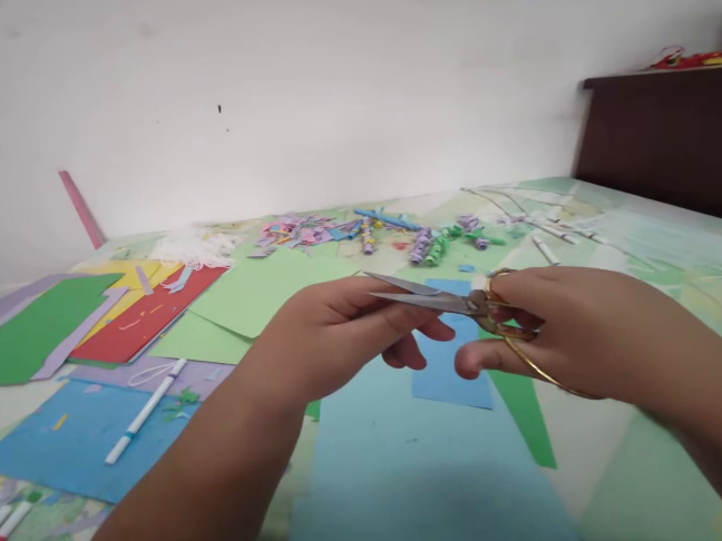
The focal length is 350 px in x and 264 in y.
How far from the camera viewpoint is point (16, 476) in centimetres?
31.0

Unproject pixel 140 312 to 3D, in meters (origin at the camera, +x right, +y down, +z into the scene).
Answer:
(-0.348, 0.090, 0.519)

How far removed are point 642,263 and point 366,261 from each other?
0.379m

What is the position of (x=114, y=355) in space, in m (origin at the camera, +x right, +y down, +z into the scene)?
(-0.328, 0.152, 0.440)

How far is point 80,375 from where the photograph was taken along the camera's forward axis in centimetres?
41.5

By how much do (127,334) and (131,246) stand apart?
0.448m

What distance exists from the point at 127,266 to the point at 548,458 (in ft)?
2.481

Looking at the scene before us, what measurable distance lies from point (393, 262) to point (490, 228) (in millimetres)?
219

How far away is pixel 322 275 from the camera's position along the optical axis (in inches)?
23.28

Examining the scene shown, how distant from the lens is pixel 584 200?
77.0 centimetres

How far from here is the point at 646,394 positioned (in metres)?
0.180

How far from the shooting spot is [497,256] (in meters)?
0.612

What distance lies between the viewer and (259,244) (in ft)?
2.314

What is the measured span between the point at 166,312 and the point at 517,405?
46.3 centimetres

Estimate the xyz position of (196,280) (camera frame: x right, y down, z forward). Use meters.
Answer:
(-0.296, 0.025, 0.598)

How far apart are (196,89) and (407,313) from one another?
820 millimetres

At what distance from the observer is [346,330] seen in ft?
0.549

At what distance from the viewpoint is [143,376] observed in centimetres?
40.7
